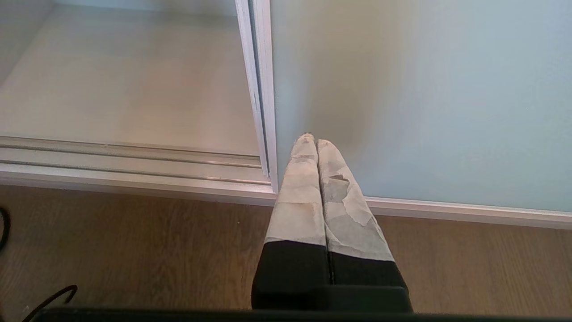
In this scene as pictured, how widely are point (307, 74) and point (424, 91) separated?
139mm

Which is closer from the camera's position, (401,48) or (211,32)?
(401,48)

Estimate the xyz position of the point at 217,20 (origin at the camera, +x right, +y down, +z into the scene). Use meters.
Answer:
(-0.224, -0.449, 0.914)

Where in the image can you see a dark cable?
[54, 296]

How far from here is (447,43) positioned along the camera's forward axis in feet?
0.89

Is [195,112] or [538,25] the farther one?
[195,112]

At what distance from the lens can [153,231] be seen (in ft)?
2.30

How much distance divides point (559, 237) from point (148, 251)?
101.7 centimetres

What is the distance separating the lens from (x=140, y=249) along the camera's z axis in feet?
2.23

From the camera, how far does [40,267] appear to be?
0.66 meters

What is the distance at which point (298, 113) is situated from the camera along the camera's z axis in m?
0.39

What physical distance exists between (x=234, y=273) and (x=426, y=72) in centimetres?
57.2

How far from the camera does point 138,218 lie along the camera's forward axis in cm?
71.2

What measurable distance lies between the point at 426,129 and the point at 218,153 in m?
0.48

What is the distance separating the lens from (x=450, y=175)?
1.736 ft

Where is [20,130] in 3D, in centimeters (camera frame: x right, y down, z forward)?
(-68.3, -7.8, 72.7)

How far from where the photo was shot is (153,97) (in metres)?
0.78

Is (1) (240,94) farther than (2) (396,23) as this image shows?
Yes
